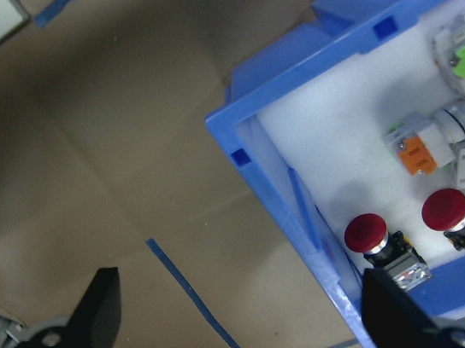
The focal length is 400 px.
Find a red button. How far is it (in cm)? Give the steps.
Position in the image: (367, 229)
Endpoints: (349, 248), (380, 217)
Apparent size = sqrt((380 - 349)^2 + (248 - 217)^2) = 44 px
True size ≈ 3.8 cm
Depth = focal length * true size / apparent size = 400 * 3.8 / 44 = 34.5 cm
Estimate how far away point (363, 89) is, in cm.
32.2
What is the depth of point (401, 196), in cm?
36.0
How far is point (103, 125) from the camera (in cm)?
36.3
